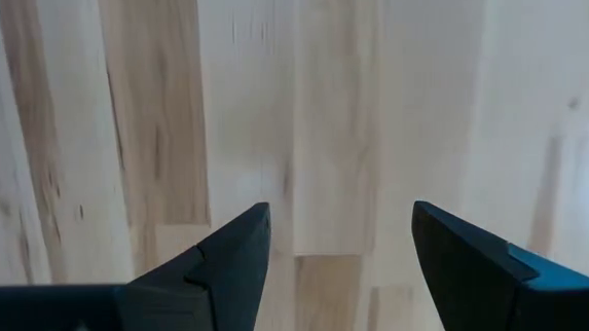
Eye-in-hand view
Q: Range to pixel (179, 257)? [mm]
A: 71 millimeters
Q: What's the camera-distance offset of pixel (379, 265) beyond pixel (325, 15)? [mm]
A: 35 millimeters
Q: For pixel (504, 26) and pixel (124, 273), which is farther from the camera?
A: Pixel (124, 273)
